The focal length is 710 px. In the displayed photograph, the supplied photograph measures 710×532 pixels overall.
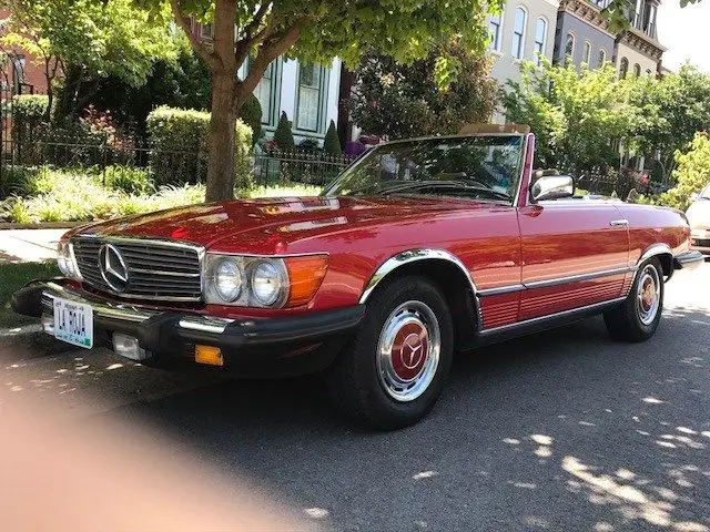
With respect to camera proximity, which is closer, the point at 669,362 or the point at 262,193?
the point at 669,362

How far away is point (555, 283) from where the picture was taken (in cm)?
464

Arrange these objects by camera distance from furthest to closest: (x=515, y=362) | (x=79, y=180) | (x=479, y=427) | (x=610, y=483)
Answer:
1. (x=79, y=180)
2. (x=515, y=362)
3. (x=479, y=427)
4. (x=610, y=483)

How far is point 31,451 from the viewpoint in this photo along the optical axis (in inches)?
133

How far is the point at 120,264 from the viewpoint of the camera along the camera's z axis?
3.53 meters

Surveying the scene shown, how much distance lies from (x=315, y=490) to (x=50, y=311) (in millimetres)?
1712

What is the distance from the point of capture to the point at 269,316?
124 inches

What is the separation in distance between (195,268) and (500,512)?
172 centimetres

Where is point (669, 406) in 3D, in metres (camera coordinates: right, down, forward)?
(1.97, 0.88, 4.44)

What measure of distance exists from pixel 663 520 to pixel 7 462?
291cm

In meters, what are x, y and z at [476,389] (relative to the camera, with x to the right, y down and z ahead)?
(0.79, 0.80, 4.57)

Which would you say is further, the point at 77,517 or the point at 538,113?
the point at 538,113

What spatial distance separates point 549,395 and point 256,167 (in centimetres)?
1049

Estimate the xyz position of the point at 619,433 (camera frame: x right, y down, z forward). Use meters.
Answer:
(1.46, 0.93, 3.91)

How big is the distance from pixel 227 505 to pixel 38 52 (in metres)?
13.4

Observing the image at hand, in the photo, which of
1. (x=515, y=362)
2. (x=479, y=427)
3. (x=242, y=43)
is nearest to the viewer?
(x=479, y=427)

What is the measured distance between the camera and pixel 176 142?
12.8 m

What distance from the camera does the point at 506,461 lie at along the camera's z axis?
136 inches

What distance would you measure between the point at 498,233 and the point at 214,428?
1951mm

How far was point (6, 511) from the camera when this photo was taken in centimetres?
279

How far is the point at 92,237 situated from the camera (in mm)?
3707

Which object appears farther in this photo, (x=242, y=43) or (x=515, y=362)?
(x=242, y=43)

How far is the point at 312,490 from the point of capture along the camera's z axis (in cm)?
307
